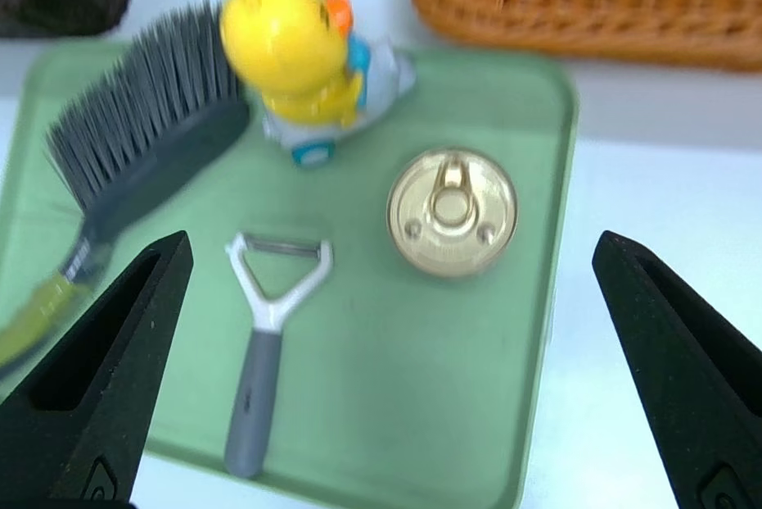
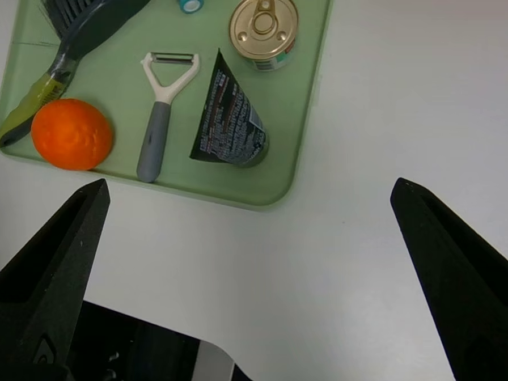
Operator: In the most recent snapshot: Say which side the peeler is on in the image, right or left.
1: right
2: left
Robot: 2
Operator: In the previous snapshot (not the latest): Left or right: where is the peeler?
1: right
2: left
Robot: 2
